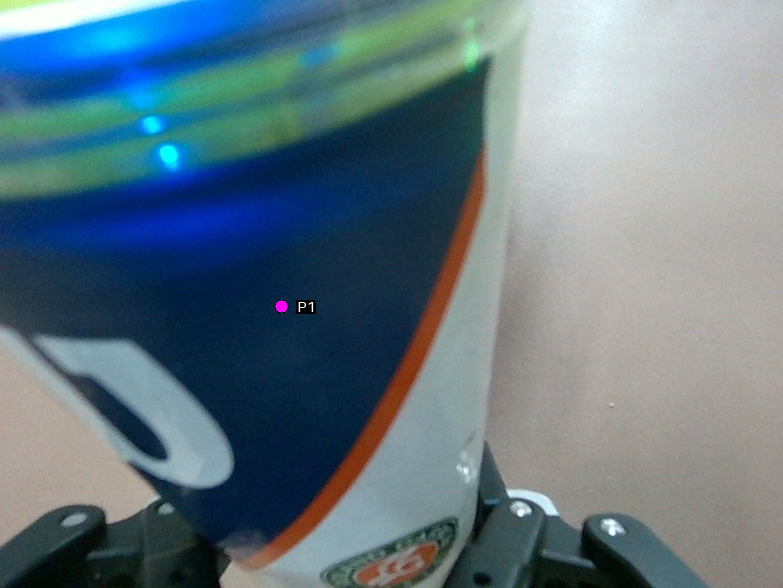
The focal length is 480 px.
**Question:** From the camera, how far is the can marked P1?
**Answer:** 2.1 in

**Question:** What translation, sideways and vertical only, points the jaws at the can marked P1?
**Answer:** 0.1 in to the left, then 2.8 in up

